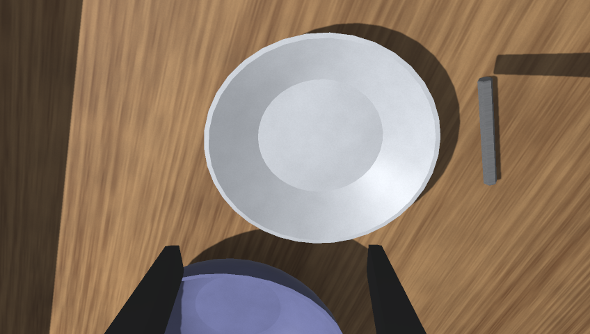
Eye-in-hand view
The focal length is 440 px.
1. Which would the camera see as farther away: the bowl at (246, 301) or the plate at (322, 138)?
bowl
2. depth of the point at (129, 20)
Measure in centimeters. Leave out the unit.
26.7
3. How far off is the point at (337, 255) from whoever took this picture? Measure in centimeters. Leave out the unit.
35.9
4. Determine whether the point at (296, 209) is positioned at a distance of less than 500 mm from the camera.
Yes
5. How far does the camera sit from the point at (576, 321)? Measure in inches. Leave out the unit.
15.6
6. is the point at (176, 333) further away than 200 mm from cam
Yes
